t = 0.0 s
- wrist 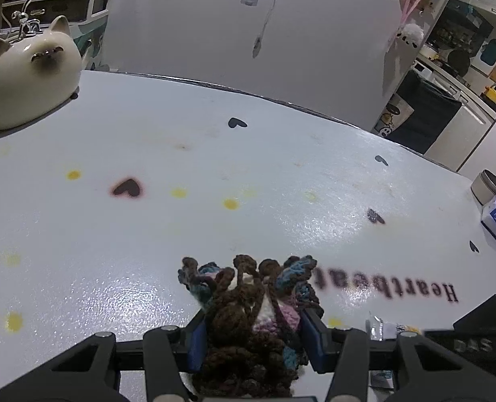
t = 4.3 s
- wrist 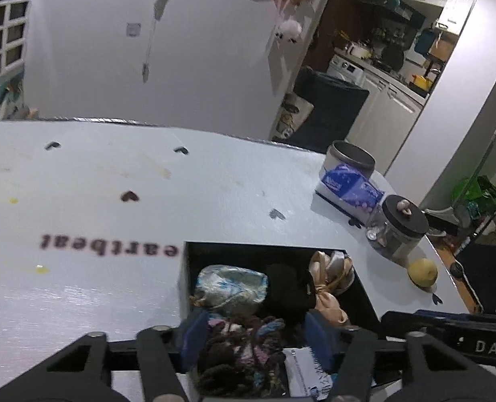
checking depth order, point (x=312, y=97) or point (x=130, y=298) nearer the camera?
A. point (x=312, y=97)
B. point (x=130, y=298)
B.

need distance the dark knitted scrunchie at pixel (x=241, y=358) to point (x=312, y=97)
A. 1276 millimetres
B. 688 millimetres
A.

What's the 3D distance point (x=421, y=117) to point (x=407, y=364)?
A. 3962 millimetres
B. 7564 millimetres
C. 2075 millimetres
C.

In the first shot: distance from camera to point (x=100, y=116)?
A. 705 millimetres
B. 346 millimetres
B.

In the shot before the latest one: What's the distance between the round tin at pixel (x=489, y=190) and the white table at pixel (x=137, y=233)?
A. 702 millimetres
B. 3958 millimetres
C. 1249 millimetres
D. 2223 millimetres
A.

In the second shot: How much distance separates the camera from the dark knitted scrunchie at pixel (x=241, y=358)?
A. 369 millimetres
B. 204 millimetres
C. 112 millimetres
B.

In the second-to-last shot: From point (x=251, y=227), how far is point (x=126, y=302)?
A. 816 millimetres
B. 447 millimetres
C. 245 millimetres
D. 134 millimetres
D.

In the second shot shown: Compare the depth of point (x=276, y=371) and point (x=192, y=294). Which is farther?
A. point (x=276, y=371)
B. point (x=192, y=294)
B.

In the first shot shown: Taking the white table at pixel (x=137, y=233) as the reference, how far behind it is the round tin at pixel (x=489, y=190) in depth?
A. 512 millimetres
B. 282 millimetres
B.

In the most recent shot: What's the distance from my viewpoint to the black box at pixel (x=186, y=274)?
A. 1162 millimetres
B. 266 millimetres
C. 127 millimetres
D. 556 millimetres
B.

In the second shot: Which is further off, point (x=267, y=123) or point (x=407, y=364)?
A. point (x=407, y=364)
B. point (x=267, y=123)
B.

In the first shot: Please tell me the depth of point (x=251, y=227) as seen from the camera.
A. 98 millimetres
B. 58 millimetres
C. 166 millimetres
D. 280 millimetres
D.

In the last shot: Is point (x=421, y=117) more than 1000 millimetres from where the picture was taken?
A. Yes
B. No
A.

